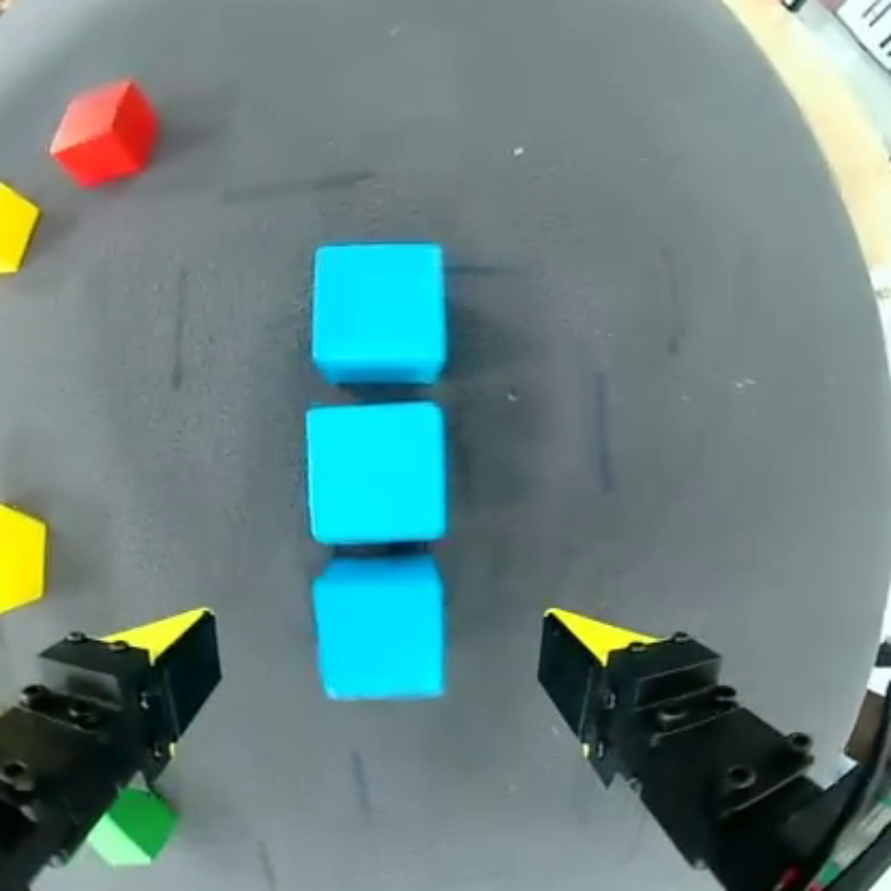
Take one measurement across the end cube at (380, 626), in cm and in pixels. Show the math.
True span ≈ 3.0 cm
Edges: (316, 629), (445, 624)
Apparent span = √((445 − 316)² + (629 − 624)²) = 129 px
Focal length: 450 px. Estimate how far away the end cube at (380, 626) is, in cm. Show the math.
Depth = focal length × true span / apparent span = 450 × 3.0 / 129 = 10.5 cm
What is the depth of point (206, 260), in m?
0.131
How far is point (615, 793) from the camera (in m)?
0.130
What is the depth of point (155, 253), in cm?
13.1
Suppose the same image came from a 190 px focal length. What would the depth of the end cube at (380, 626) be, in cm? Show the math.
Depth = focal length × true span / apparent span = 190 × 3.0 / 129 = 4.4 cm
